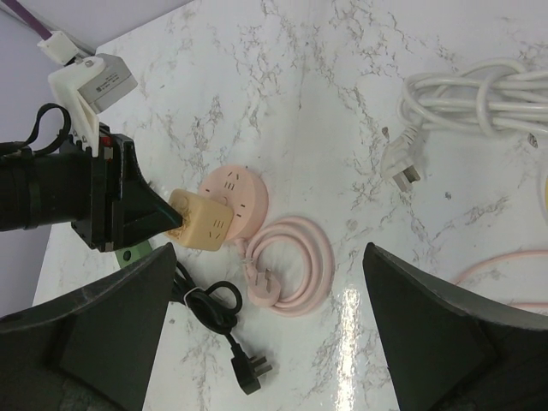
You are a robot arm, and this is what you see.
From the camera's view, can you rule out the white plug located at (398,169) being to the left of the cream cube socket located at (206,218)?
yes
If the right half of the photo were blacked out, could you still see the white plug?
no
